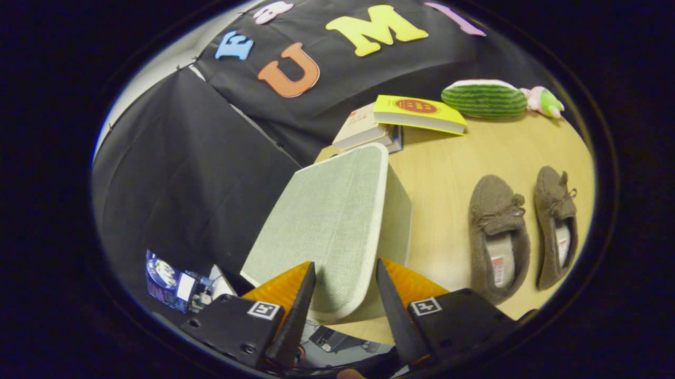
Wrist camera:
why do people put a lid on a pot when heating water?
It traps heat so the water boils faster.
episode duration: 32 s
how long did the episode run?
32 s
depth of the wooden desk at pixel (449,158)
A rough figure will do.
36 centimeters
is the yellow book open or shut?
The yellow book is shut.
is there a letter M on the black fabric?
yes, a yellow one
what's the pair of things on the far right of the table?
brown moccasin-style shoes
